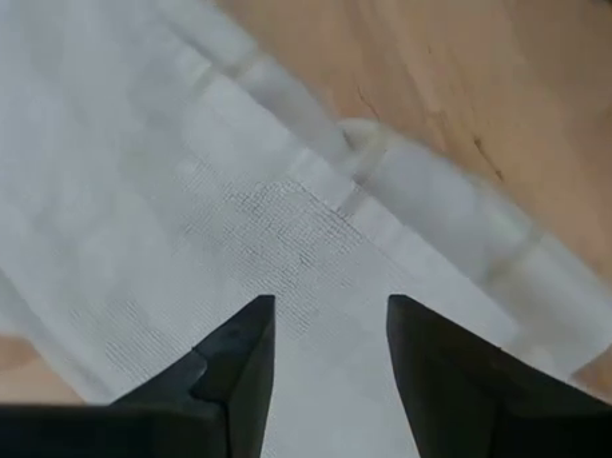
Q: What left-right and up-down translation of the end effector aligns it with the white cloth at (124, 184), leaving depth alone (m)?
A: Left by 0.092 m, then up by 0.007 m.
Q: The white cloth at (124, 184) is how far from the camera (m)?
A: Approx. 0.207 m.
